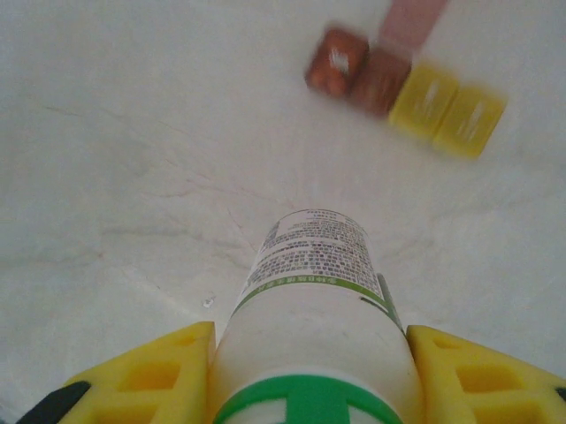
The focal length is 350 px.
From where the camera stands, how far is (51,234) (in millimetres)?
260

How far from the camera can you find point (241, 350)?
0.236ft

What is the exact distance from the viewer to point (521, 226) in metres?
0.227

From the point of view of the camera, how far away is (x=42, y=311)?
26.6cm

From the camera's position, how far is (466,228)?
0.231 m

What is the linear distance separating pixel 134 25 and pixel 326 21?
0.134m

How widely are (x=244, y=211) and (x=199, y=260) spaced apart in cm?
4.8

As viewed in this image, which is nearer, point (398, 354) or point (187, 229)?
point (398, 354)

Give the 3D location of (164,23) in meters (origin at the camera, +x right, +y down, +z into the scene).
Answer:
(-0.080, -0.133, 0.241)

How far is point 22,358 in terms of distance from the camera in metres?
0.270

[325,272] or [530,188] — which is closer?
[325,272]

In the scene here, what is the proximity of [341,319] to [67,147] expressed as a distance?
25.8cm

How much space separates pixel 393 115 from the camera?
8.19 inches

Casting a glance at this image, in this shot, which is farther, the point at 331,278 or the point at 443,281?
the point at 443,281

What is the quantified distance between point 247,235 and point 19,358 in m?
0.208

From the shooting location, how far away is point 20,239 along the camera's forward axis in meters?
0.263

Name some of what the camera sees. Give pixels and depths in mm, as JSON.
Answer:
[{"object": "pink lid", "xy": [411, 21], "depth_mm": 192}, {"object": "white pill bottle", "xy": [309, 283], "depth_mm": 83}]

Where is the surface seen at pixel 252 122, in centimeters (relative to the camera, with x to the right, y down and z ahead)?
(-1.8, -6.3, 24.0)
